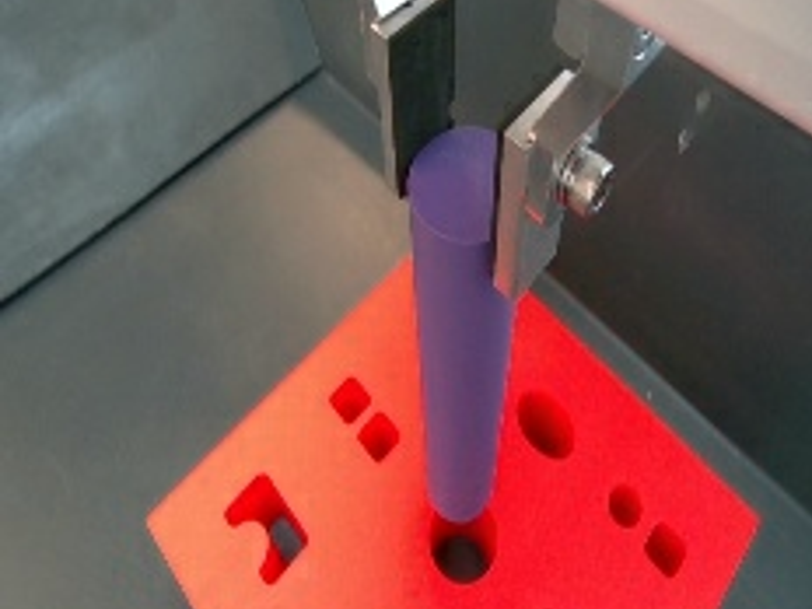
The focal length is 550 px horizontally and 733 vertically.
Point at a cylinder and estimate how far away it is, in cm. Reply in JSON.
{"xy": [463, 327], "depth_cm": 16.1}
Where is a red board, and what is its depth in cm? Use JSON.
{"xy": [306, 544], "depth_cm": 30.0}
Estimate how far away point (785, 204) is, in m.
0.267
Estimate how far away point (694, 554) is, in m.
0.278
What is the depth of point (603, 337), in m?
0.394
